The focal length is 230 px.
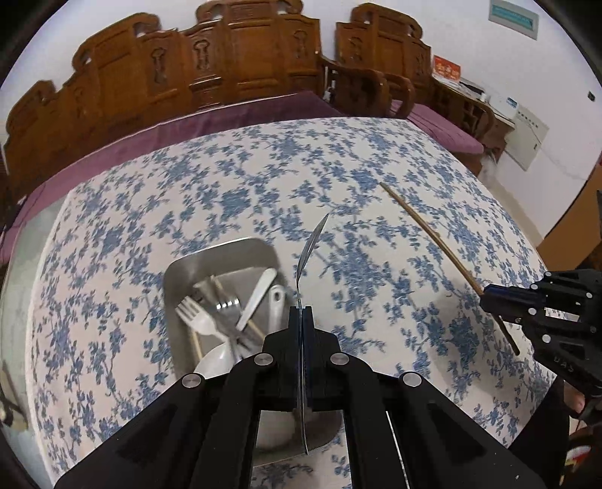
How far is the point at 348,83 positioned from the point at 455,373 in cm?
101.1

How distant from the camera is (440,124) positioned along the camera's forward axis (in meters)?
0.896

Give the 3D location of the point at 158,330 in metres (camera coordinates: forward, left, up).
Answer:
(0.226, 0.168, -0.088)

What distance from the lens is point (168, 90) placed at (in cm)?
76.0

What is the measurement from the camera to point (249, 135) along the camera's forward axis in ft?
1.565

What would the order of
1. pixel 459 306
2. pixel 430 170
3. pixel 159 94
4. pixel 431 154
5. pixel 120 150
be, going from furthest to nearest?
pixel 159 94
pixel 120 150
pixel 431 154
pixel 430 170
pixel 459 306

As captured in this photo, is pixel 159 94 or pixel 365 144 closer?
pixel 365 144

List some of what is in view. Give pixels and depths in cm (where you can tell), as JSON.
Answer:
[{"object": "spoon", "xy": [311, 245]}, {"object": "tray", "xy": [226, 256], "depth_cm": 24.6}]

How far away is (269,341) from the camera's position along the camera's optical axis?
0.321ft

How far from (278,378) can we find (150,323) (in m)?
0.234

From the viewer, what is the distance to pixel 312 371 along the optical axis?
79 millimetres

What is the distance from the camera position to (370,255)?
30.0 cm

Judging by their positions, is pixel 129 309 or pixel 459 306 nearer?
pixel 129 309

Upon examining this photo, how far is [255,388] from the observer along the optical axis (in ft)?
0.221

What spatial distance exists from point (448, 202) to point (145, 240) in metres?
0.543

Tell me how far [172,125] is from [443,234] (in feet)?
3.508

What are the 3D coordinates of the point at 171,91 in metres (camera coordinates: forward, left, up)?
(0.772, 0.619, 0.787)

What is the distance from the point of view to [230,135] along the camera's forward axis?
1.574 feet
